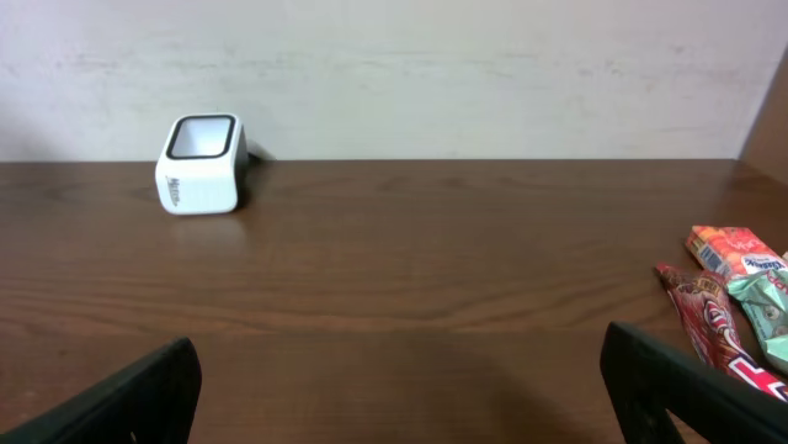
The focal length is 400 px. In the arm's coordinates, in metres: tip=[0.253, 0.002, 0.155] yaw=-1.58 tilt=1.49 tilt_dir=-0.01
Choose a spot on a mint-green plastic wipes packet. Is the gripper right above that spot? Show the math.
Mint-green plastic wipes packet: at (759, 290)
Spot straight below the gripper: below the image
Offset right in the image ≈ 0.299 m
Offset up in the image ≈ 0.192 m
Image right, in the arm's axes = (cos(yaw), sin(yaw)) = (cos(-1.58), sin(-1.58)) = (-0.009, -1.000)
Image up, in the arm's axes = (-sin(yaw), cos(yaw)) = (1.000, -0.009)
Move = offset right × image right + offset up × image up = 0.299 × (-0.009, -1.000) + 0.192 × (1.000, -0.009) = (0.189, -0.301) m
Target = tip + move = (0.253, 0.002) + (0.189, -0.301) = (0.442, -0.299) m
Distance to move = √(0.189² + (-0.301)²) = 0.355 m
Lined up (within 0.02 m)? 0.355 ≥ 0.02, so no
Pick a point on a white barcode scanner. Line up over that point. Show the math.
White barcode scanner: at (203, 159)
Spot straight below the gripper: below the image
Offset right in the image ≈ -0.217 m
Offset up in the image ≈ 0.365 m
Image right, in the arm's axes = (cos(yaw), sin(yaw)) = (cos(-1.58), sin(-1.58)) = (-0.009, -1.000)
Image up, in the arm's axes = (-sin(yaw), cos(yaw)) = (1.000, -0.009)
Move = offset right × image right + offset up × image up = -0.217 × (-0.009, -1.000) + 0.365 × (1.000, -0.009) = (0.367, 0.214) m
Target = tip + move = (0.253, 0.002) + (0.367, 0.214) = (0.620, 0.216) m
Distance to move = √(0.367² + 0.214²) = 0.425 m
Lined up before the move (within 0.02 m)? 0.425 ≥ 0.02, so no
